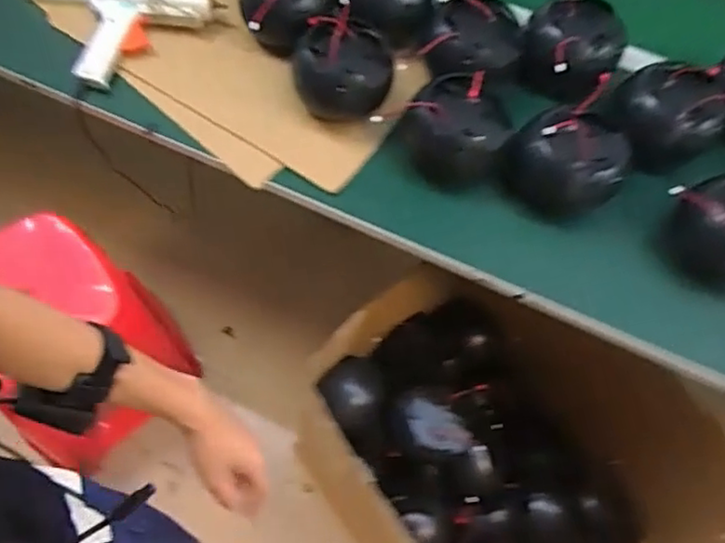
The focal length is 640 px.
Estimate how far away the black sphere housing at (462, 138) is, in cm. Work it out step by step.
Edge pixels: (455, 74), (455, 191)
Actual size ≈ 14.7 cm
Size in the image = 191 - 74 = 117 px
Depth = focal length * actual size / size in the image = 640 * 14.7 / 117 = 80.4 cm
